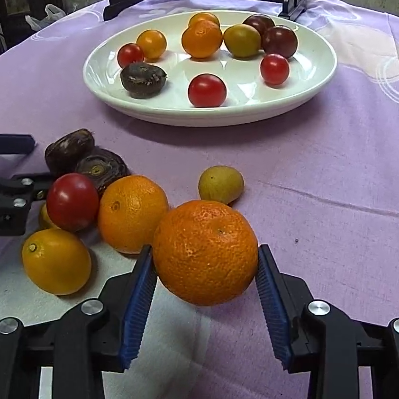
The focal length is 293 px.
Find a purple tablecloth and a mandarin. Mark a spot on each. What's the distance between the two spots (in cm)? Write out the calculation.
Purple tablecloth: at (371, 197), depth ≈ 17.7 cm
Mandarin: at (205, 252), depth ≈ 10.4 cm
Offset in the image plane ≈ 11.4 cm
Depth offset = 17.7 - 10.4 = 7.3 cm
Straight-line distance = sqrt(offset in the image plane^2 + depth offset^2) = sqrt(11.4^2 + 7.3^2) = 13.5 cm
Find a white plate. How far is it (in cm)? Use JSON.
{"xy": [319, 84], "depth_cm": 20.6}
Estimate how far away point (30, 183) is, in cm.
15.5
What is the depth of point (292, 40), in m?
0.273
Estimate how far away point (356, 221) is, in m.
0.167
